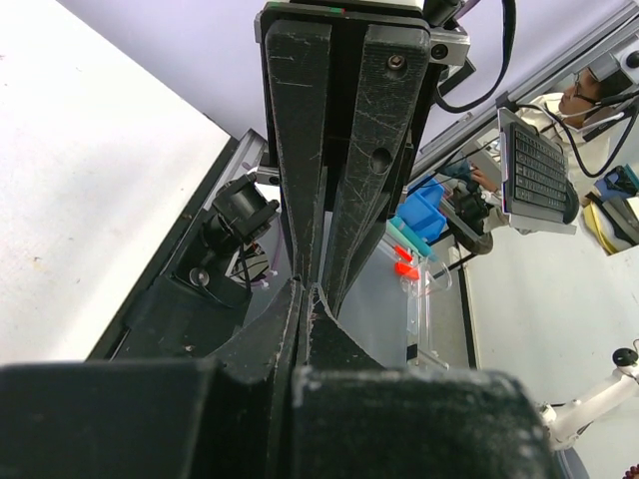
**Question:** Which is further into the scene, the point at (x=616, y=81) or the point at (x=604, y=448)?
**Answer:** The point at (x=604, y=448), by depth.

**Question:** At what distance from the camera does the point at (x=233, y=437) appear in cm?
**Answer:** Roughly 4.8 cm.

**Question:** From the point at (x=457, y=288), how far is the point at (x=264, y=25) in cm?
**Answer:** Straight line: 292.6 cm.

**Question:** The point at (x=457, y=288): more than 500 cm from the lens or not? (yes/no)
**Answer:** no

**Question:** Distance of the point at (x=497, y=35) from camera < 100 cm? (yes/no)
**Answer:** yes

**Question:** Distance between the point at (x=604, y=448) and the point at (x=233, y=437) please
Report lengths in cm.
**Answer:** The distance is about 222.6 cm.

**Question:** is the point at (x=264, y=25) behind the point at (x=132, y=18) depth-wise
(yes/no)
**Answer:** no

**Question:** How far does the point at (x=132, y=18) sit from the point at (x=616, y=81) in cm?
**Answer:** Best guess: 80.7 cm.

